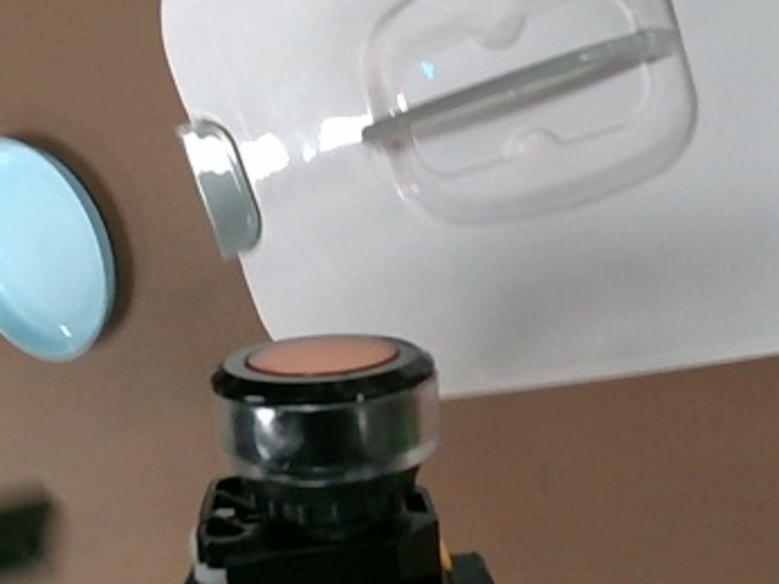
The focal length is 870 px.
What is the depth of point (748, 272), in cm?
30.8
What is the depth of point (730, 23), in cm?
28.5
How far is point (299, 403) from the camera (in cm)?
12.5
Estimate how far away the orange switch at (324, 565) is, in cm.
13.1
